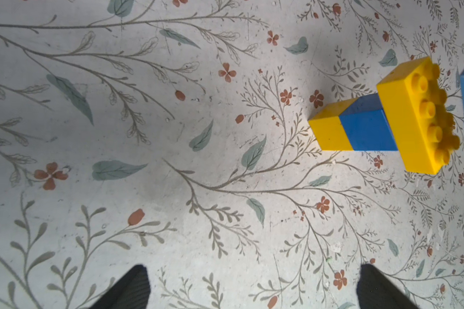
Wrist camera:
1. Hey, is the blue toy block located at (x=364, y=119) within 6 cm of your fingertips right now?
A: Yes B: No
B: No
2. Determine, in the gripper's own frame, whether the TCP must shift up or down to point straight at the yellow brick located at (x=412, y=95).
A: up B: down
A: up
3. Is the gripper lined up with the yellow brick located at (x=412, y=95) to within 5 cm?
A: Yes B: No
B: No
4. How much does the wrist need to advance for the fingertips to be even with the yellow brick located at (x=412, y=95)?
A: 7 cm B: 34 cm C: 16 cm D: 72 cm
A: 7 cm
